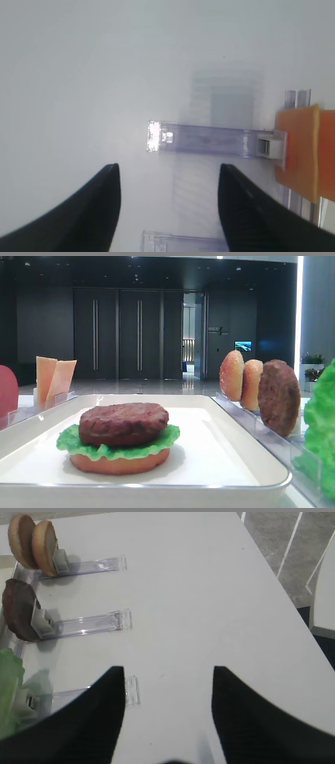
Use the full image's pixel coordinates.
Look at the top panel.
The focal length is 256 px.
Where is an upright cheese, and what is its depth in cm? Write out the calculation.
Location: (303, 152)
Endpoints: (305, 107), (305, 197)
Size in the image = 197 - 107 = 90 px
Real size ≈ 8.2 cm
Distance from the camera = focal length · real size / size in the image = 256 · 8.2 / 90 = 23.3 cm
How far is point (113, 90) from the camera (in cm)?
32.2
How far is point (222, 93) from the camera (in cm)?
31.5
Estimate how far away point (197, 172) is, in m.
0.319
